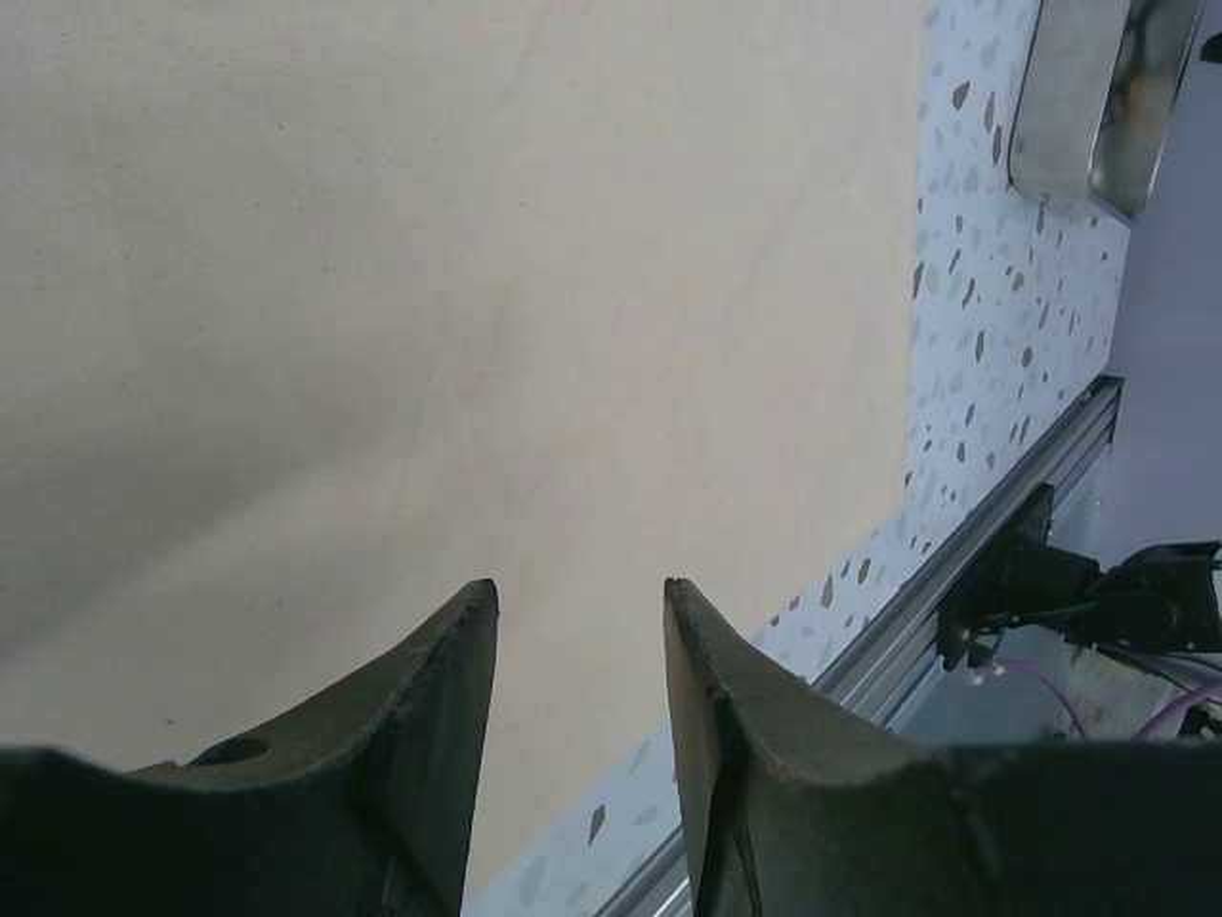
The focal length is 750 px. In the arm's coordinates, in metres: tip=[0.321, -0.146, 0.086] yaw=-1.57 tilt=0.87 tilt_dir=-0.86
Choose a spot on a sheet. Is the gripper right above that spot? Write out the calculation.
Sheet: at (384, 287)
Spot straight below the gripper: (405, 491)
Offset right in the image ≈ -0.002 m
Offset up in the image ≈ 0.053 m
Image right, in the arm's axes = (cos(yaw), sin(yaw)) = (cos(-1.57), sin(-1.57)) = (0.001, -1.000)
Image up, in the arm's axes = (-sin(yaw), cos(yaw)) = (1.000, 0.001)
Move = offset right * image right + offset up * image up = -0.002 * (0.001, -1.000) + 0.053 * (1.000, 0.001) = (0.053, 0.002) m
Goal = tip + move = (0.321, -0.146) + (0.053, 0.002) = (0.374, -0.144) m
Length of the move = sqrt(0.053^2 + 0.002^2) = 0.053 m
Lined up (within 0.02 m)? 0.053 >= 0.02, so no
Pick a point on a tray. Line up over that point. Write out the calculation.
Tray: at (1079, 98)
Spot straight below the gripper: (405, 491)
Offset right in the image ≈ 0.392 m
Offset up in the image ≈ 0.136 m
Image right, in the arm's axes = (cos(yaw), sin(yaw)) = (cos(-1.57), sin(-1.57)) = (0.001, -1.000)
Image up, in the arm's axes = (-sin(yaw), cos(yaw)) = (1.000, 0.001)
Move = offset right * image right + offset up * image up = 0.392 * (0.001, -1.000) + 0.136 * (1.000, 0.001) = (0.136, -0.392) m
Goal = tip + move = (0.321, -0.146) + (0.136, -0.392) = (0.457, -0.538) m
Length of the move = sqrt(0.136^2 + (-0.392)^2) = 0.415 m
Lined up to begin with (within 0.02 m)? 0.415 >= 0.02, so no
